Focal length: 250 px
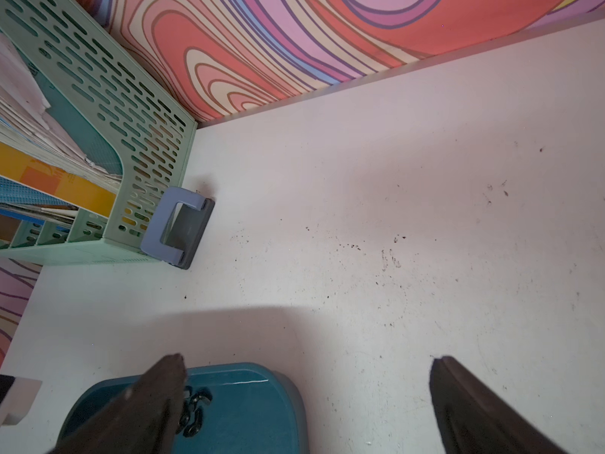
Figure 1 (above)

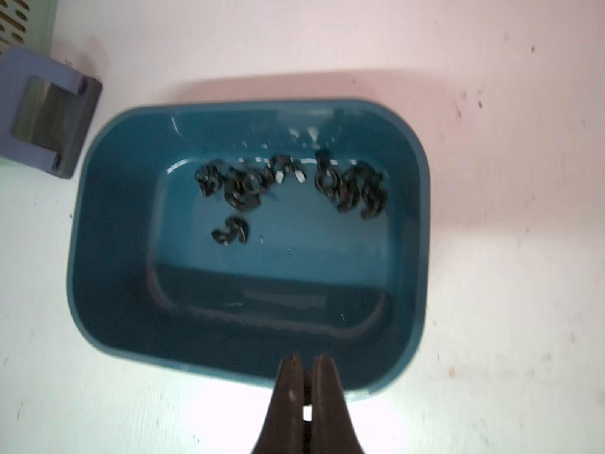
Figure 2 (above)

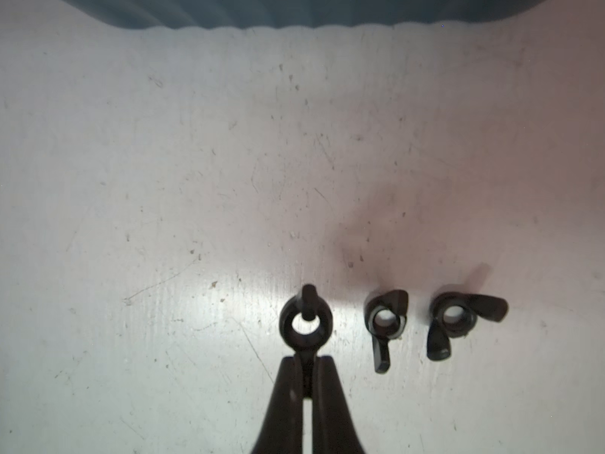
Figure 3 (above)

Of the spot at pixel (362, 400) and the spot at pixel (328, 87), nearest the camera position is the spot at pixel (328, 87).
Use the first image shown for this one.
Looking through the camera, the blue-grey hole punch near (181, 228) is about 41 centimeters away.
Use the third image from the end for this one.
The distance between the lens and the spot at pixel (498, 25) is 32 centimeters.
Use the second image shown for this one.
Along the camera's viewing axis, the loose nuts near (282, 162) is 23 centimeters out.
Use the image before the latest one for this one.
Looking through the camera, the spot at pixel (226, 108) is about 18 centimeters away.
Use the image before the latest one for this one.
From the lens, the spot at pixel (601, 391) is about 16 centimeters away.
